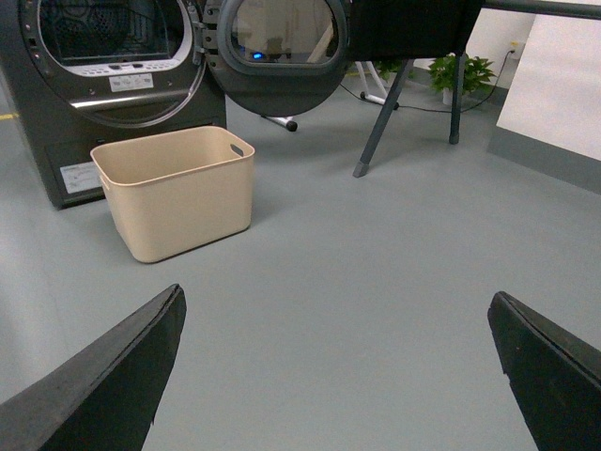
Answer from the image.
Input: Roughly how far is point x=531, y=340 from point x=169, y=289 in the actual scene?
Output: 8.6 centimetres.
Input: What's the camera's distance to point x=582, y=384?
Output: 7.1 centimetres.
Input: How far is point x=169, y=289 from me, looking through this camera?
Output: 9.4 centimetres.
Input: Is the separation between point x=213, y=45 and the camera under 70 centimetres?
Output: No.
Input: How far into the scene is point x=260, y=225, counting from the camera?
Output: 114.5 centimetres.
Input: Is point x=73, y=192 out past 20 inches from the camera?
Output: Yes.
